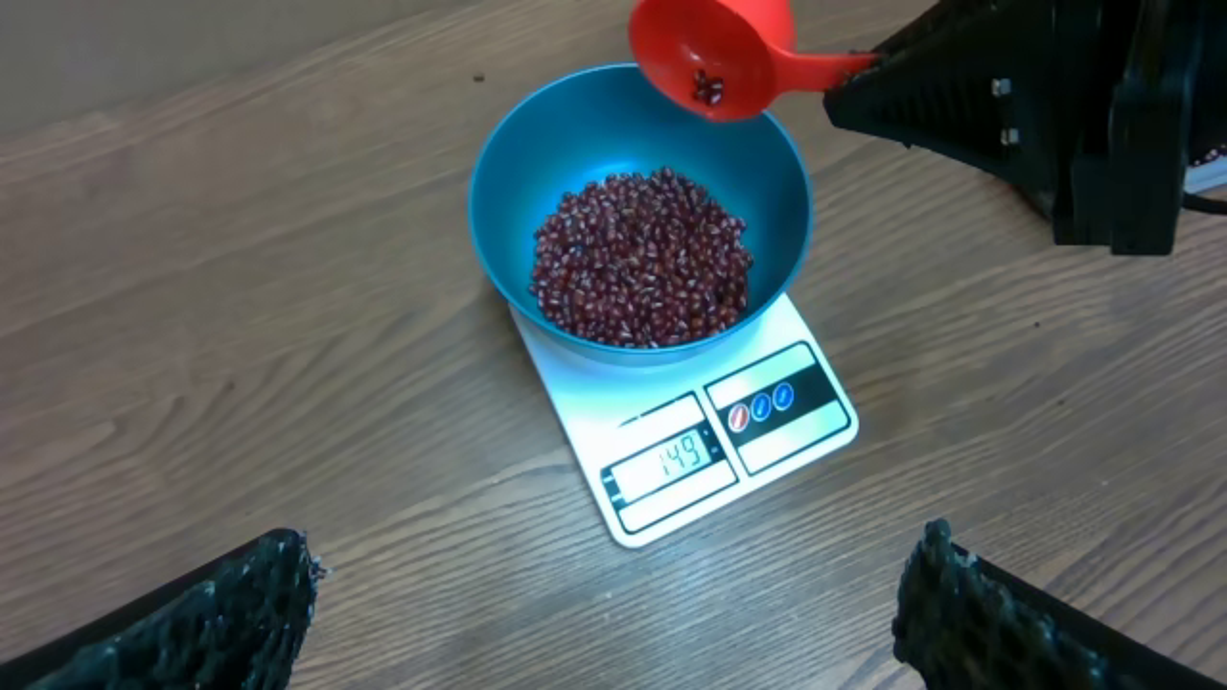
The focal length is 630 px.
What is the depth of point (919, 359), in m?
0.380
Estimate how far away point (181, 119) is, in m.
0.456
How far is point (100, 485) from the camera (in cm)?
35.2
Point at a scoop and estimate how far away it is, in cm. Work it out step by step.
Pixel: (721, 37)
Opposite edges: (637, 60), (875, 60)
Apparent size = 875 - 637 = 238 px
Real size ≈ 9.2 cm
Distance from the camera = focal length · real size / apparent size = 630 · 9.2 / 238 = 24.4 cm
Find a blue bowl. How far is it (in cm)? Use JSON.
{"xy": [595, 127], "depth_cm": 35.9}
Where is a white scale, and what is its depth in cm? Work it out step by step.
Pixel: (693, 430)
Opposite edges: (567, 434), (800, 317)
Apparent size = √((800 - 567)² + (434 - 317)²) = 261 px
Real size ≈ 15.1 cm
Distance from the camera = focal length · real size / apparent size = 630 · 15.1 / 261 = 36.4 cm
